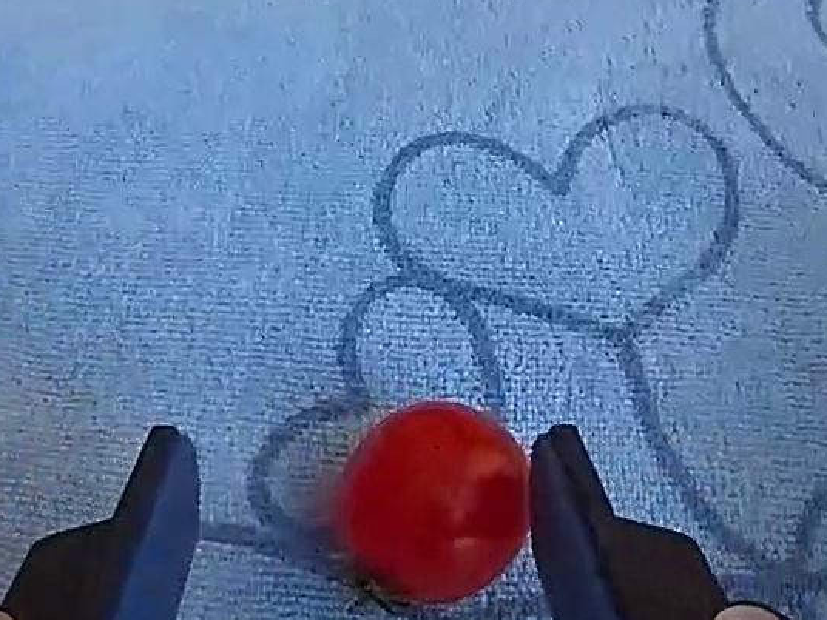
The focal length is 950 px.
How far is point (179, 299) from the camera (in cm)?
17.9
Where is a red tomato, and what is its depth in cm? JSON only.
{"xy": [429, 509], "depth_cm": 12.5}
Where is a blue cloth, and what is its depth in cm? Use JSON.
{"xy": [250, 99], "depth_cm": 21.8}
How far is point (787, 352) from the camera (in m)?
0.162
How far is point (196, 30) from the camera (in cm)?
23.9
